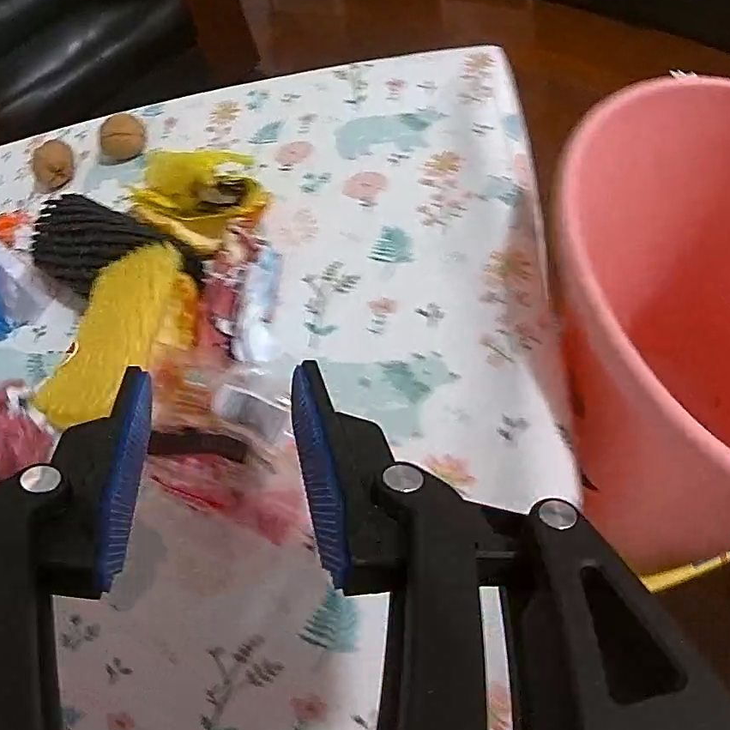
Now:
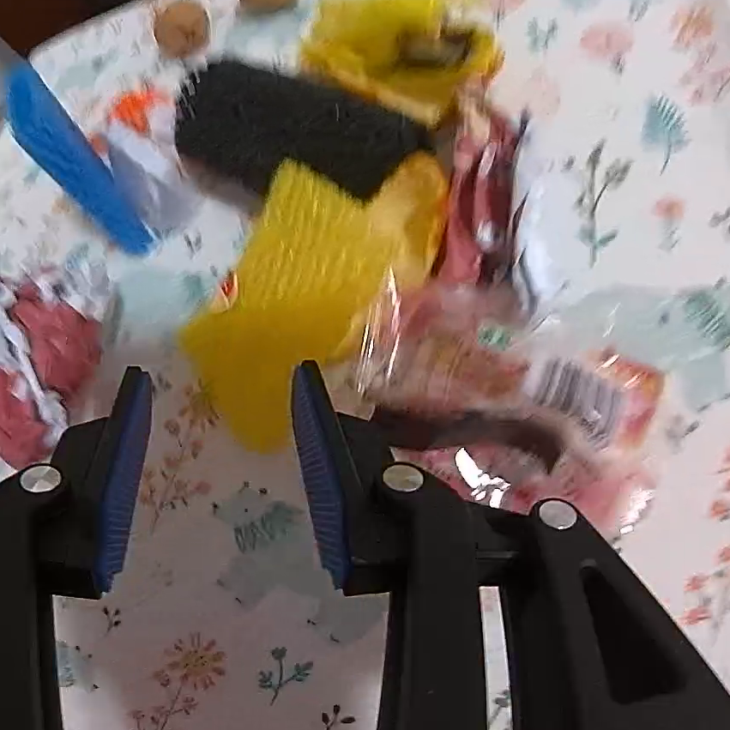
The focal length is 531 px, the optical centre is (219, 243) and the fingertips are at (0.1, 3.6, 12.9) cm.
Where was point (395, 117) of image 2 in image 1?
[177, 244]
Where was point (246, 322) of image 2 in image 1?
[71, 389]
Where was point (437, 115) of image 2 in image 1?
[211, 242]
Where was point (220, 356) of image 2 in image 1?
[57, 414]
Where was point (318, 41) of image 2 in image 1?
[143, 185]
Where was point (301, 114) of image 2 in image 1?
[115, 240]
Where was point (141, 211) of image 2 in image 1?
[4, 307]
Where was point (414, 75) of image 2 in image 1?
[204, 213]
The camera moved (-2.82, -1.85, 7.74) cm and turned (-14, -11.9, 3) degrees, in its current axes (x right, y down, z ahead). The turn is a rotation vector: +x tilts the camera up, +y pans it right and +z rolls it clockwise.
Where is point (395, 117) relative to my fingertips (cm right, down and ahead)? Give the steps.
Match in image 1: (177, 244)
Lens distortion: too large to triangulate
Depth by eye ≈ 16.0 cm
Right of the camera ≈ 5.6 cm
Down from the camera ≈ -4.0 cm
Offset = (right, down, depth) - fingertips = (5.6, -4.0, 16.0) - (0.1, 3.6, 12.9) = (5.5, -7.6, 3.1) cm
Between the fingers? no
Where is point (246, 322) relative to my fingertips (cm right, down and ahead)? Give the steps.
Match in image 1: (71, 389)
Lens distortion: too large to triangulate
Depth by eye ≈ 16.0 cm
Right of the camera = (x - centre x) * depth / focal length = (246 - 219) * 16.0 / 531 = 0.8 cm
Down from the camera = (y - centre y) * depth / focal length = (322 - 243) * 16.0 / 531 = 2.4 cm
Offset = (right, down, depth) - fingertips = (0.8, 2.4, 16.0) - (0.1, 3.6, 12.9) = (0.7, -1.2, 3.1) cm
Between the fingers? no
